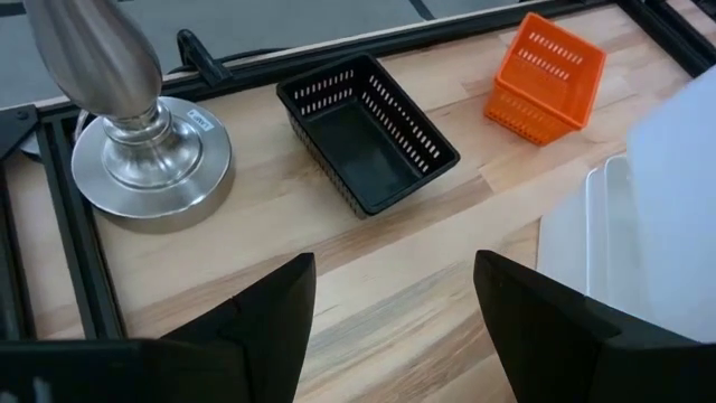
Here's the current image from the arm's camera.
Question: What's the forward offset of the black basket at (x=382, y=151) from the fingertips along the tool axis?
a) 30.0 centimeters
b) 64.0 centimeters
c) 43.8 centimeters
Answer: a

Question: Is the gripper pointing at the black basket tightly enough, meaning within 5 centimeters?
a) No
b) Yes
Answer: b

